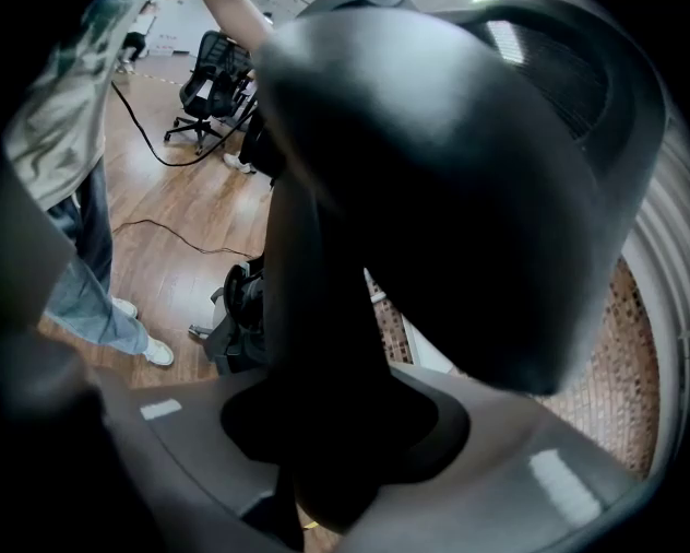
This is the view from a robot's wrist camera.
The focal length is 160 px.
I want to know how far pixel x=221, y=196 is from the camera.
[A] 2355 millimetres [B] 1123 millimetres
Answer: B
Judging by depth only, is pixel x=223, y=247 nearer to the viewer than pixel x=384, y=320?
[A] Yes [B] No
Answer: A
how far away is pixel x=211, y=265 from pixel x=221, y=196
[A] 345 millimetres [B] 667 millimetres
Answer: B
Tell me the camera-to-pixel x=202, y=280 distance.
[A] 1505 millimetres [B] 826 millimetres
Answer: B
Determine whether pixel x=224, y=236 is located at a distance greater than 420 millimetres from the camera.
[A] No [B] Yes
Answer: B
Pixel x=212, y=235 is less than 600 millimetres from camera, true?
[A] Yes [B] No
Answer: B
